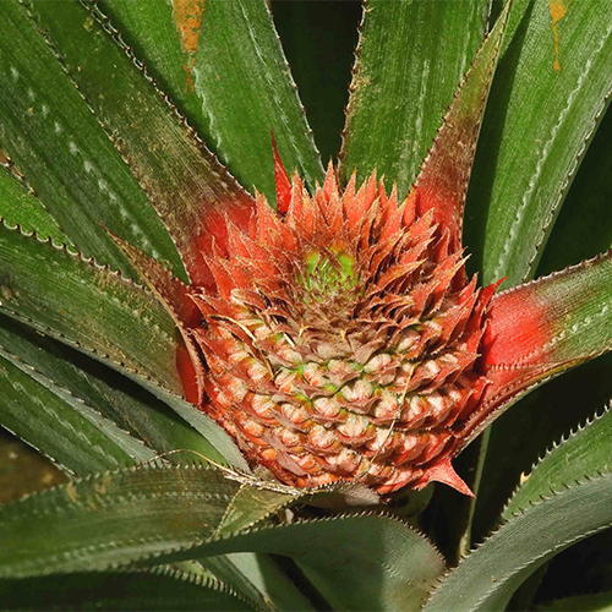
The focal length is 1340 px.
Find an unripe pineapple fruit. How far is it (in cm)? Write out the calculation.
Pixel: (340, 338)
Edges: (277, 157), (404, 485)
Apparent size = sqrt((404 - 277)^2 + (485 - 157)^2) = 352 px
Physical size ≈ 10.5 cm
Depth = focal length * physical size / apparent size = 1340 * 10.5 / 352 = 40.0 cm
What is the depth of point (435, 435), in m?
0.407
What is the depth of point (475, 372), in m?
0.422
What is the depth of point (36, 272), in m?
0.392
